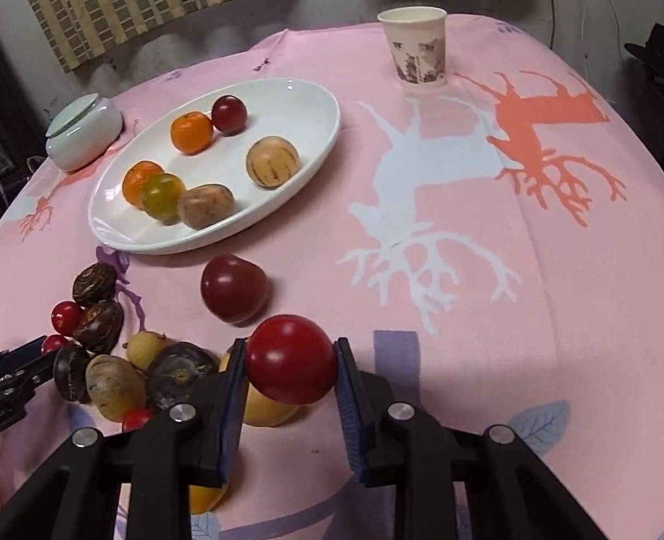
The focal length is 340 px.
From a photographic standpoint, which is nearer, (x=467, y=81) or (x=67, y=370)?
(x=67, y=370)

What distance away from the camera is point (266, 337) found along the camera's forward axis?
104 millimetres

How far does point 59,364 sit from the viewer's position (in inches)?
6.28

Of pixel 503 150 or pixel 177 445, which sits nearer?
pixel 177 445

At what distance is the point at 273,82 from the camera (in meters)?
0.33

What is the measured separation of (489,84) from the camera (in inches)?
11.60

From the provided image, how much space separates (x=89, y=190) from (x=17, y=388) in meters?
0.29

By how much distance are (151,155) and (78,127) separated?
179 millimetres

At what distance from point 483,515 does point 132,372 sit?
0.18 meters

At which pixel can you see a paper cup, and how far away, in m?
[414,44], 0.269 m

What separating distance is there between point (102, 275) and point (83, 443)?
20.7cm

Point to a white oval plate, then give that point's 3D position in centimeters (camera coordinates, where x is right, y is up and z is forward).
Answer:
(297,96), at (-3.1, 17.7, 31.3)

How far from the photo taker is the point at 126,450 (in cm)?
6.3

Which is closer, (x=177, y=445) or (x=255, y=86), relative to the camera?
(x=177, y=445)

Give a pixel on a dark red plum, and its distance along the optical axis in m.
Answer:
(234, 288), 0.179 m

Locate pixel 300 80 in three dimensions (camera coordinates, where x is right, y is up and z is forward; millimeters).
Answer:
(-28, 197, 312)

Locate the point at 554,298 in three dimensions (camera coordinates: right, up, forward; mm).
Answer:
(127, -16, 160)

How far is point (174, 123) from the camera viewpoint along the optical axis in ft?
0.97

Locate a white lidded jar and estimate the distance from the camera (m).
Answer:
(83, 129), 0.361 m

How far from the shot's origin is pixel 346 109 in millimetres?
313

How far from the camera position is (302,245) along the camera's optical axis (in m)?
0.22
